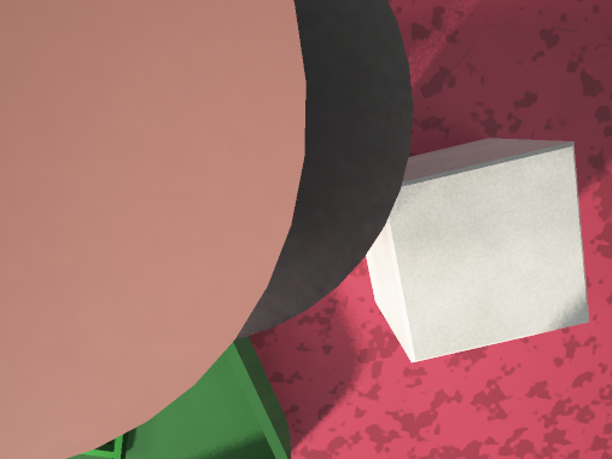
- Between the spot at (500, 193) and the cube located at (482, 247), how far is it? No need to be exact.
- 16 mm or so.
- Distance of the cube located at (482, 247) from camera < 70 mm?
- no
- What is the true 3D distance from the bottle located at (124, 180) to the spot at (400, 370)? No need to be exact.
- Best guess: 211 mm.
